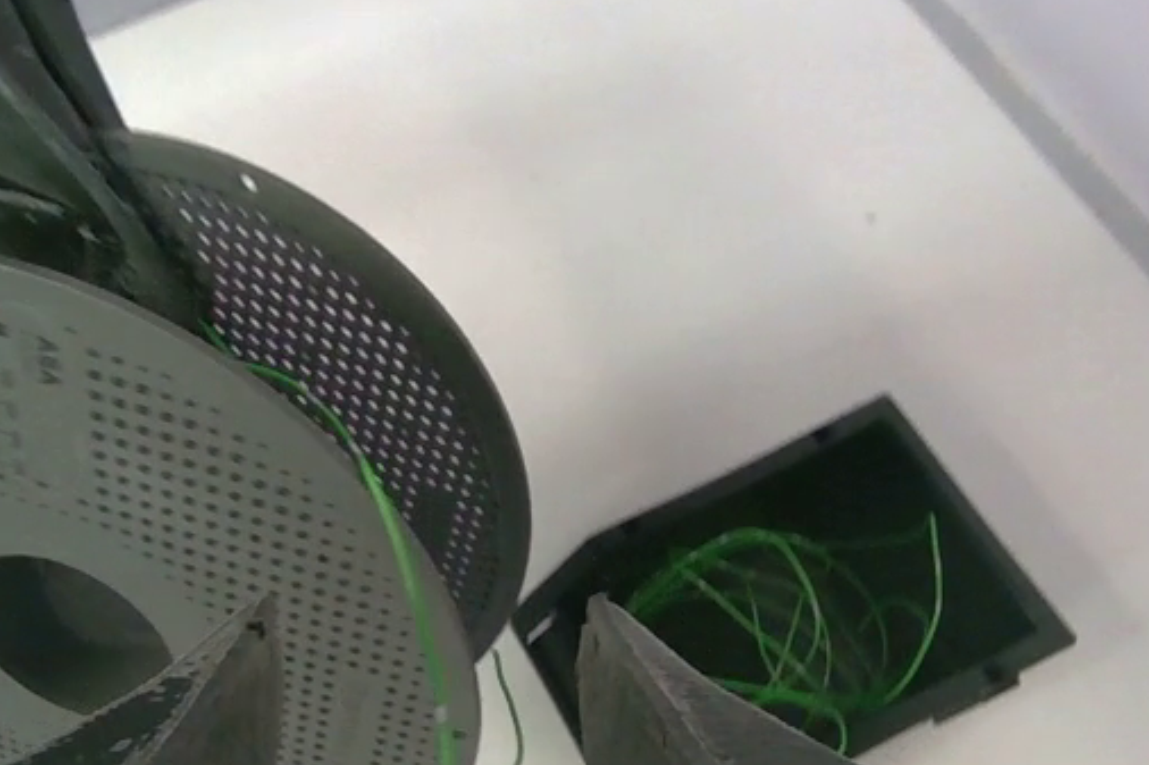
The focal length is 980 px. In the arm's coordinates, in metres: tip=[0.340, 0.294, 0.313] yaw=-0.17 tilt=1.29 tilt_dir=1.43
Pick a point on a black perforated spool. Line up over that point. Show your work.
Black perforated spool: pixel (323, 309)
Where the gripper would land: (464, 690)
Offset right in the image ≈ -0.032 m
Offset up in the image ≈ 0.089 m
Image right, in the arm's axes = (cos(yaw), sin(yaw)) = (cos(-0.17), sin(-0.17)) = (0.986, -0.169)
Image up, in the arm's axes = (-sin(yaw), cos(yaw)) = (0.169, 0.986)
Move = offset right × image right + offset up × image up = -0.032 × (0.986, -0.169) + 0.089 × (0.169, 0.986) = (-0.017, 0.093) m
New position = tip + move = (0.340, 0.294) + (-0.017, 0.093) = (0.323, 0.387) m
Distance to move = √((-0.017)² + 0.093²) = 0.095 m
Lined up before moving (within 0.02 m)? 0.095 ≥ 0.02, so no
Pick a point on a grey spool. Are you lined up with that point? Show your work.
Grey spool: pixel (3, 486)
Where the gripper would land: (464, 690)
Offset right in the image ≈ -0.089 m
Offset up in the image ≈ 0.038 m
Image right, in the arm's axes = (cos(yaw), sin(yaw)) = (cos(-0.17), sin(-0.17)) = (0.986, -0.169)
Image up, in the arm's axes = (-sin(yaw), cos(yaw)) = (0.169, 0.986)
Move = offset right × image right + offset up × image up = -0.089 × (0.986, -0.169) + 0.038 × (0.169, 0.986) = (-0.081, 0.053) m
New position = tip + move = (0.340, 0.294) + (-0.081, 0.053) = (0.259, 0.347) m
Distance to move = √((-0.081)² + 0.053²) = 0.097 m
Lined up (within 0.02 m)? 0.097 ≥ 0.02, so no
